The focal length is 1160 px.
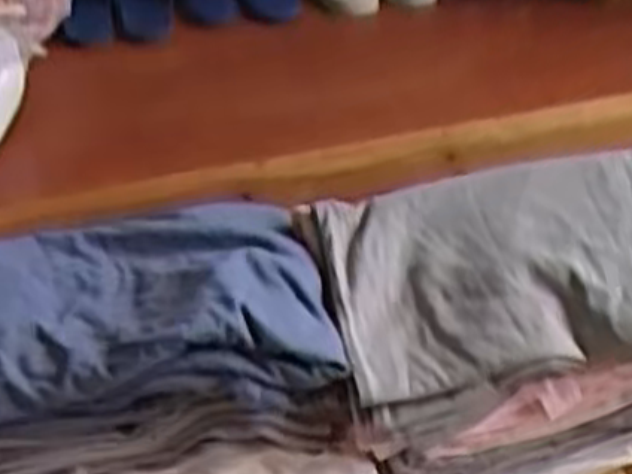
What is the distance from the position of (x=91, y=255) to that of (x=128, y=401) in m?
0.11

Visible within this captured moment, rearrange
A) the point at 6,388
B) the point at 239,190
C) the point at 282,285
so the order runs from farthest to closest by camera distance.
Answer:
the point at 239,190 → the point at 282,285 → the point at 6,388

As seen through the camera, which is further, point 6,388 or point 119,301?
point 119,301

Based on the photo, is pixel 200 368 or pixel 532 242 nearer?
pixel 200 368

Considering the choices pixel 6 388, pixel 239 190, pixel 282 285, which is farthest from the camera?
pixel 239 190

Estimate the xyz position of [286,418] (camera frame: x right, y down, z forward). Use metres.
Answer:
(-0.016, 0.101, 0.641)

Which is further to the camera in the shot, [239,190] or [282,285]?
[239,190]

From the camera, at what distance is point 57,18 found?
203.0 centimetres

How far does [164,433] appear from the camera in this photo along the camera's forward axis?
0.63m

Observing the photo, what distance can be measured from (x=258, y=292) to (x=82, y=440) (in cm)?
12.2

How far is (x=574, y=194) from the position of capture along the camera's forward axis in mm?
726

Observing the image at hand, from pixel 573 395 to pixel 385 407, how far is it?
0.12 meters

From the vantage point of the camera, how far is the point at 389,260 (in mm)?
695

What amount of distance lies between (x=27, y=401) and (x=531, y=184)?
344 millimetres

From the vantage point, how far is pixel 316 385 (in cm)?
63.1

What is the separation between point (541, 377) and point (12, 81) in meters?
1.26

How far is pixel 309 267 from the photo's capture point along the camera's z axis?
674 millimetres

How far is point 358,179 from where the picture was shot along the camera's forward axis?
80.8 centimetres

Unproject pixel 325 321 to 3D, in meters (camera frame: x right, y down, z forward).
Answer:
(0.005, 0.047, 0.649)

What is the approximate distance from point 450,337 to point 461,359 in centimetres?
1.5

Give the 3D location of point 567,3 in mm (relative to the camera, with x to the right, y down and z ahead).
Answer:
(439, -407, 2029)

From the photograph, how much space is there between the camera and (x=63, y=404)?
60.7cm

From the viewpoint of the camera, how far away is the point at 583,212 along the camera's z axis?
71.6cm
